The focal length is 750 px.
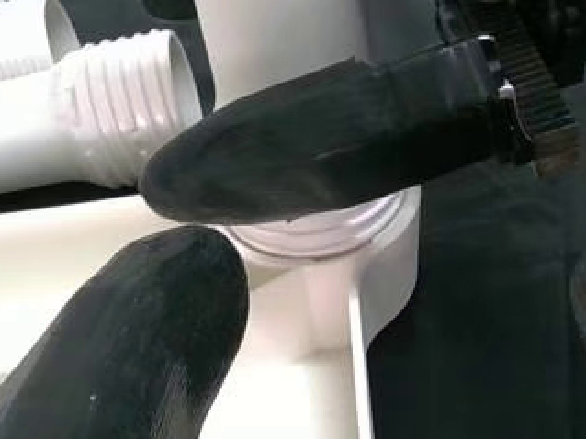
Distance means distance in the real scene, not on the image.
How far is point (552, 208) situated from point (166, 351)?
183 mm

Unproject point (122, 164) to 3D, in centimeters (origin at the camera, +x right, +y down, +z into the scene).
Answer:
(-5.3, -1.7, 23.7)

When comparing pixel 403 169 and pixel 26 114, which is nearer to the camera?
pixel 403 169

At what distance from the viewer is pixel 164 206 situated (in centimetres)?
17.0

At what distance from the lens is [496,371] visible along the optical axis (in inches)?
7.48

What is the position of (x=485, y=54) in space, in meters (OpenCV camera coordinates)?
(0.036, -0.031, 0.135)

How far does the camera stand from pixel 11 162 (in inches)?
9.42

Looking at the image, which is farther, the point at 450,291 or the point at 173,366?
the point at 450,291

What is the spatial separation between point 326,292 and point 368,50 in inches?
2.37

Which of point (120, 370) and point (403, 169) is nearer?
point (120, 370)

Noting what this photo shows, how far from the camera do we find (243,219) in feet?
0.528

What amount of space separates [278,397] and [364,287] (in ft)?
0.114

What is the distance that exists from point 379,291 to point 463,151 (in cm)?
6.6

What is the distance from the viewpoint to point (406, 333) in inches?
8.05

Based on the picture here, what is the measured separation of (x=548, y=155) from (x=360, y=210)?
58 mm

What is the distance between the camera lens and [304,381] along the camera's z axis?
0.620 feet

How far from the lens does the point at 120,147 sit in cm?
23.2

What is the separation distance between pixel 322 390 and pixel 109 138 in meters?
0.102

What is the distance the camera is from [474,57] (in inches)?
5.25

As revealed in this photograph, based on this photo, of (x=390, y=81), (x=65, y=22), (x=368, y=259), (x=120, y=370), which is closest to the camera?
(x=120, y=370)

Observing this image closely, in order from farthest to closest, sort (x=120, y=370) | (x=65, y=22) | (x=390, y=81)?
(x=65, y=22) > (x=390, y=81) > (x=120, y=370)

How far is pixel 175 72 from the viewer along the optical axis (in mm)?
232

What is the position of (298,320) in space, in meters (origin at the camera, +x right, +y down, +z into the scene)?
(0.002, 0.026, 0.192)
